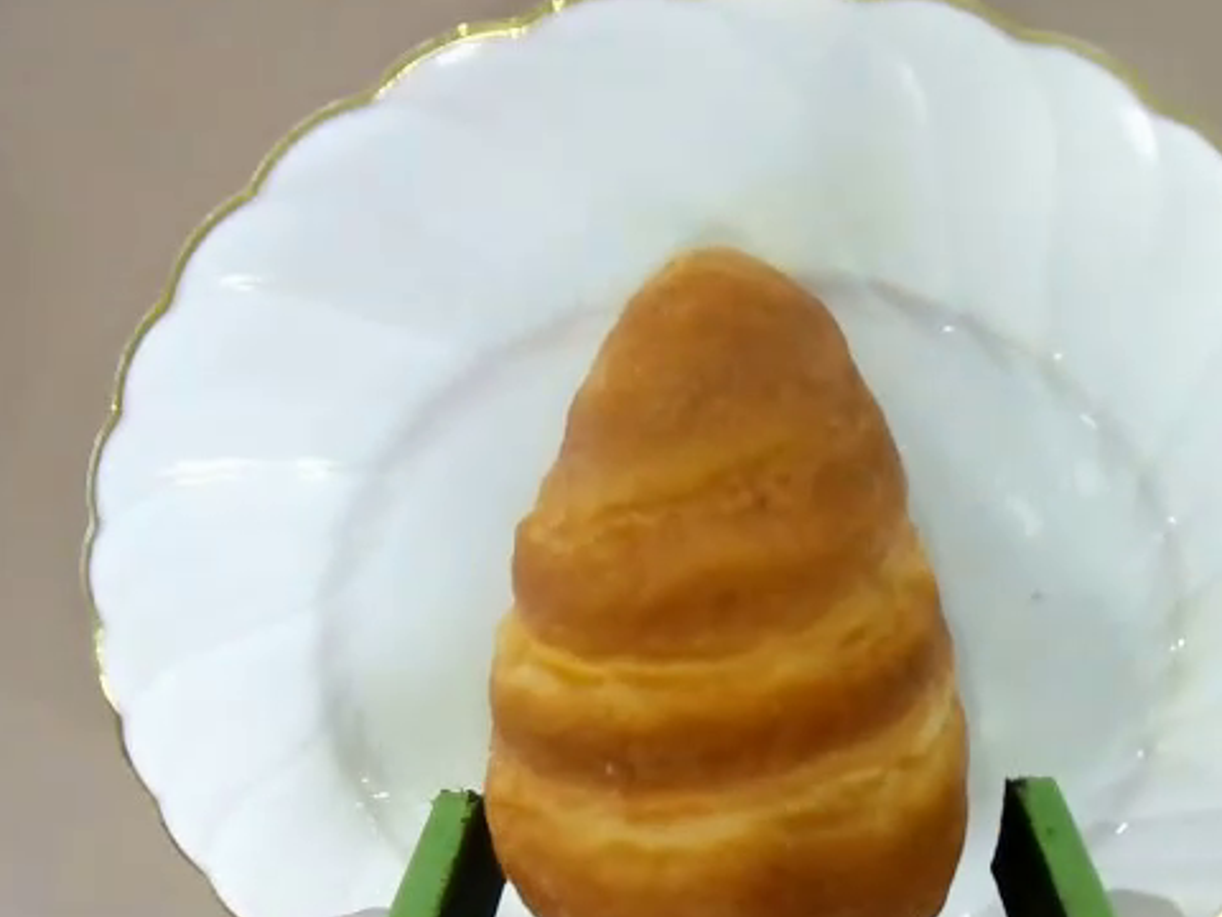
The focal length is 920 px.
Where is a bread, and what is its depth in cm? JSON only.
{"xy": [724, 785], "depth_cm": 10.2}
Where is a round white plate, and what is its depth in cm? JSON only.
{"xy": [1108, 357], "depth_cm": 11.1}
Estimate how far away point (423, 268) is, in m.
0.105
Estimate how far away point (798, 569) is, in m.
0.098
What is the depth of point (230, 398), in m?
0.111
